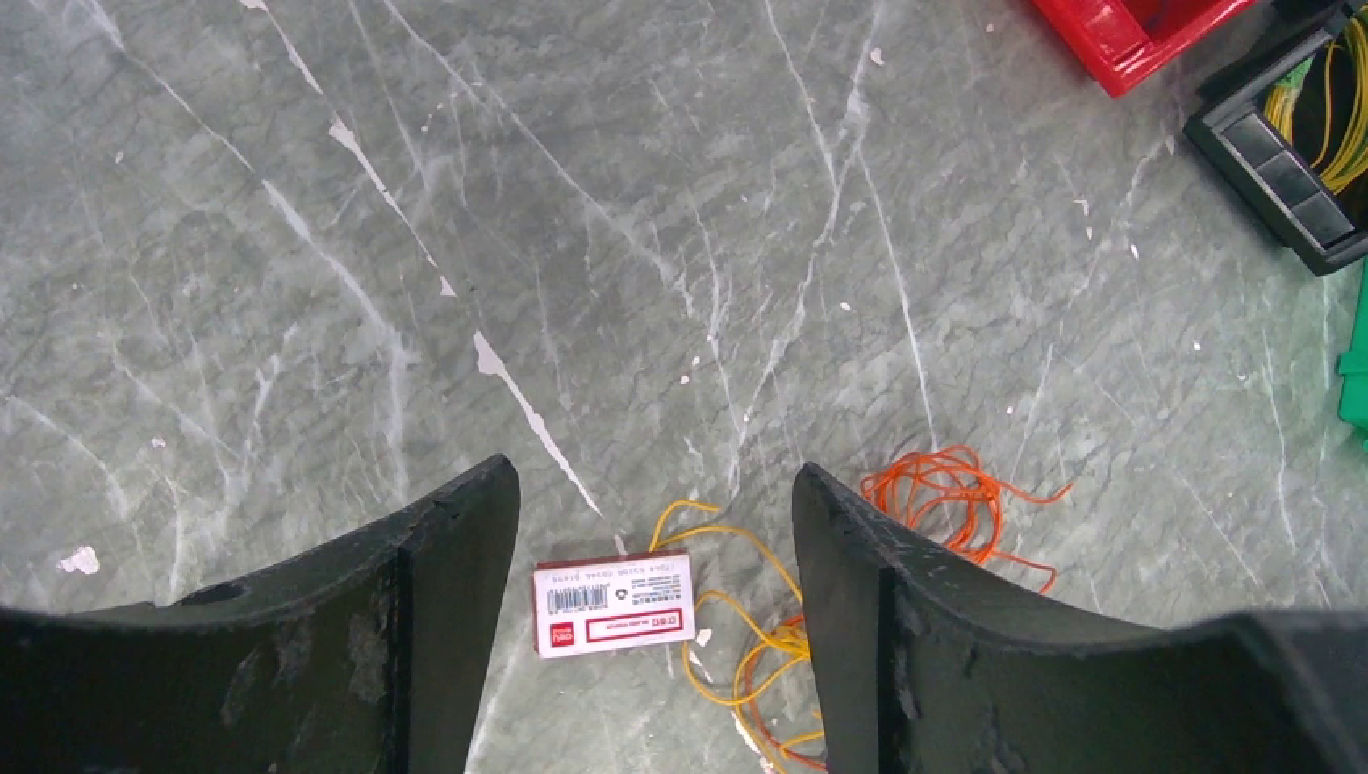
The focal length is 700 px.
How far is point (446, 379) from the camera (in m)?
0.31
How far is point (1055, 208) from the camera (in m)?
0.39
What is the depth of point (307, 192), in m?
0.31
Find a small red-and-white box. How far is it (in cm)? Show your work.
Position in the image: (610, 603)
Opposite edges: (534, 611), (692, 597)
Size in pixels = √((692 − 534)² + (611 − 597)²) = 159 px
True size ≈ 6.9 cm
Depth = focal length × true size ÷ size in pixels = 700 × 6.9 ÷ 159 = 30.4 cm
